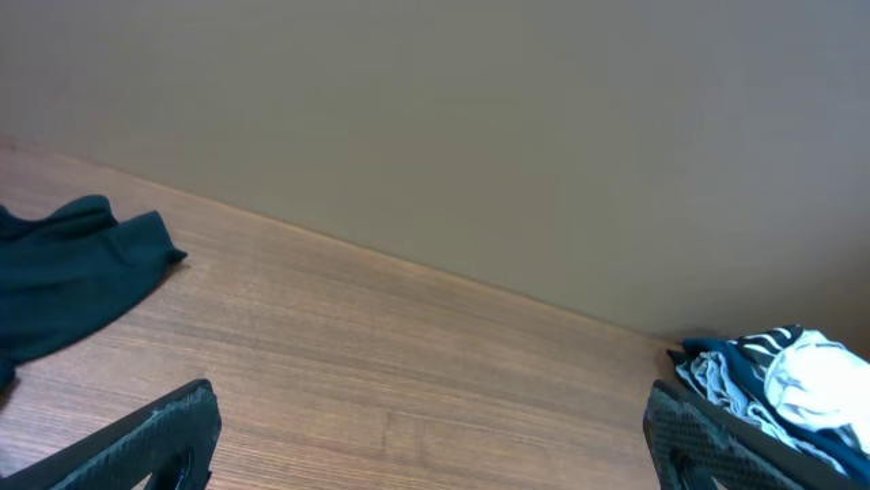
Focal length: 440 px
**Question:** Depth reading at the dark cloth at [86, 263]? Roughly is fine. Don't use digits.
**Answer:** forty-one centimetres

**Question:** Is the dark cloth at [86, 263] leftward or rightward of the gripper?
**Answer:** left

